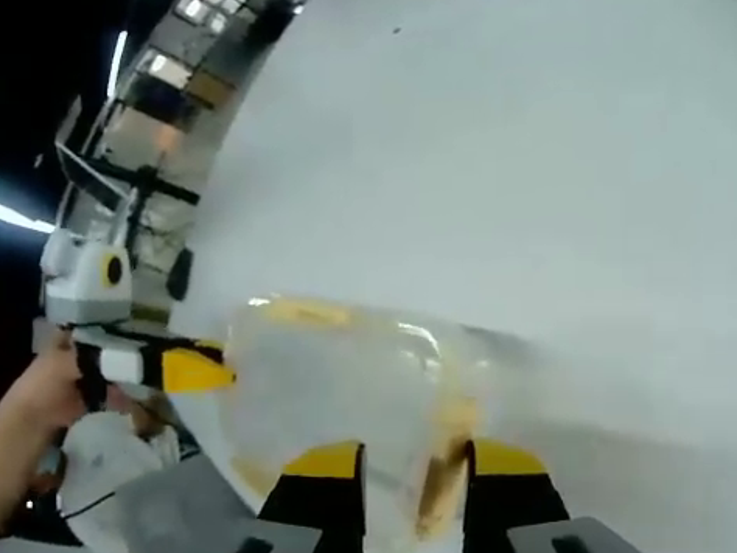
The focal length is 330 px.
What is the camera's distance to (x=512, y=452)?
8.7cm

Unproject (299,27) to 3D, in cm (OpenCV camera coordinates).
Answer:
(-19.7, -62.7, 64.3)

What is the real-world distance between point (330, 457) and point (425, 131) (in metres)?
0.24

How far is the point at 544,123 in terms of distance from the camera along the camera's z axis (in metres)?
0.18

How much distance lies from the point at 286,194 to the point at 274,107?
24.9cm

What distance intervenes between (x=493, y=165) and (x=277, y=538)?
8.71 inches

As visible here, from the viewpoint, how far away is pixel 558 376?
0.14 meters

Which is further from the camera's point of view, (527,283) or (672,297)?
(527,283)

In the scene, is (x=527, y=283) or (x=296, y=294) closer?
(x=527, y=283)

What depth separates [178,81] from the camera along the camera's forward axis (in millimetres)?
3355

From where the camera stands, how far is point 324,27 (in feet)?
1.68

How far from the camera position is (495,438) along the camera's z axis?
0.511 ft

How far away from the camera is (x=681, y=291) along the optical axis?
0.11m

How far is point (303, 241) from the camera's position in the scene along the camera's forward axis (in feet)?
1.04

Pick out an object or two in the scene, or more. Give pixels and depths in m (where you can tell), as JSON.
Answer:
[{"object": "grey chair", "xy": [140, 527]}, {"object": "yellow latch", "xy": [443, 476]}, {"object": "table", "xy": [653, 185], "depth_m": 0.125}]

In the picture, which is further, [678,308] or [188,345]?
[188,345]

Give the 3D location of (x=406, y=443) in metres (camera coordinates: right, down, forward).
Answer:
(0.019, 0.090, 0.160)

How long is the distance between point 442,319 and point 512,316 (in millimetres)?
45
